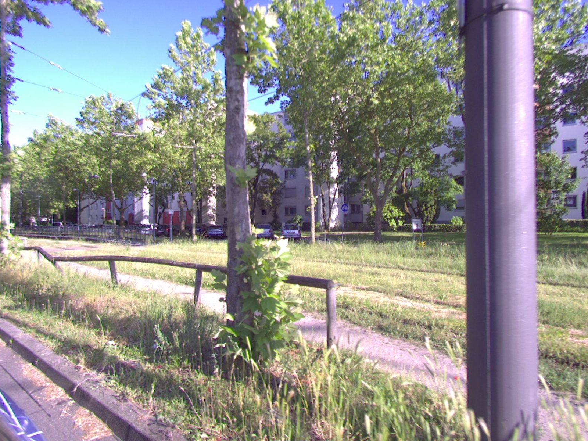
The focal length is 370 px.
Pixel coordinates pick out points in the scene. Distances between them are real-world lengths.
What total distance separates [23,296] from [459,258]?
12661mm

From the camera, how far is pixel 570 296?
6415mm

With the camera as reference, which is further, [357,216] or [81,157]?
[357,216]

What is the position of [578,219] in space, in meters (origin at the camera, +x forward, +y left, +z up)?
(32.31, -25.19, 0.06)

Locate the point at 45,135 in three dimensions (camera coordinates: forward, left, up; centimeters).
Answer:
(4042, 2738, 905)

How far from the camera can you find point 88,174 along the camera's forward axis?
44.5 meters

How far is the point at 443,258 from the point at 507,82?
42.0 ft

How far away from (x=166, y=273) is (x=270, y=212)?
44.6 meters

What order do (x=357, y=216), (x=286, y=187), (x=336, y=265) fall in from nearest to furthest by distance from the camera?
(x=336, y=265) → (x=357, y=216) → (x=286, y=187)

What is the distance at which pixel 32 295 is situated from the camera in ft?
21.7

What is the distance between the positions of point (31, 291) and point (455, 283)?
7.92m

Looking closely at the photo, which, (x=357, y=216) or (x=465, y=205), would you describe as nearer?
(x=465, y=205)

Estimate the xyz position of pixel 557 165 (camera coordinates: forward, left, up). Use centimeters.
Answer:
(2885, -2082, 422)

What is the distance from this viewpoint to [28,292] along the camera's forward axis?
6.76 meters

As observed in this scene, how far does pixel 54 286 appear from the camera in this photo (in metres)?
7.17

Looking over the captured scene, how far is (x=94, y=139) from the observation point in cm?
3306

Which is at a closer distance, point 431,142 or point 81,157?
point 431,142

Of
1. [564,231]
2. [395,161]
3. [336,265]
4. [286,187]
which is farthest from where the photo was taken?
[286,187]

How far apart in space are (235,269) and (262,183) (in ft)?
161

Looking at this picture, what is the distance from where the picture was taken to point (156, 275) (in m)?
9.75

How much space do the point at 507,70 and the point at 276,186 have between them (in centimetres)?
4949

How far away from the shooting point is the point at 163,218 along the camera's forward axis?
74.4 meters

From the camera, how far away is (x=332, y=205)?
156 ft
